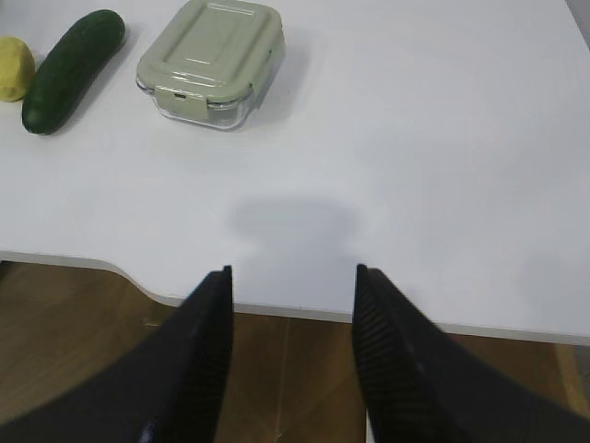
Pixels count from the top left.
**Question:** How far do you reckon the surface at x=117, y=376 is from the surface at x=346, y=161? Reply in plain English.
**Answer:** It's about 13.6 inches.

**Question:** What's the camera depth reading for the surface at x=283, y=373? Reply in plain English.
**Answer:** About 42.3 inches.

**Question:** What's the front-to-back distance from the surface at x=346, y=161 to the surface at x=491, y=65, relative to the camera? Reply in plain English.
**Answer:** My estimate is 3.0 inches.

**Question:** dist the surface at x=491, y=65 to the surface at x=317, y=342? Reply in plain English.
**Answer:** Looks like 32.1 inches.

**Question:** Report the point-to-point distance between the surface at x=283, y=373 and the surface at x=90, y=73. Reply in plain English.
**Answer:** It comes to 32.9 inches.

